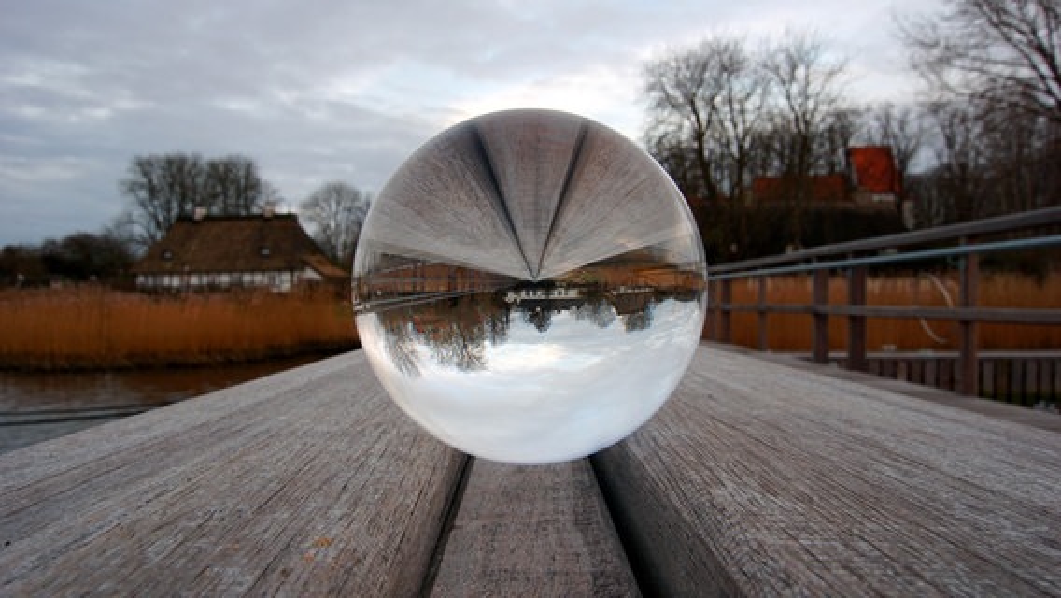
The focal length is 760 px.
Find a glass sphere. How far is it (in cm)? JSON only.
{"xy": [529, 286], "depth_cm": 16.9}
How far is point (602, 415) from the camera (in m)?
0.17
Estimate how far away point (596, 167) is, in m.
0.18
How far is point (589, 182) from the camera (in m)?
0.18
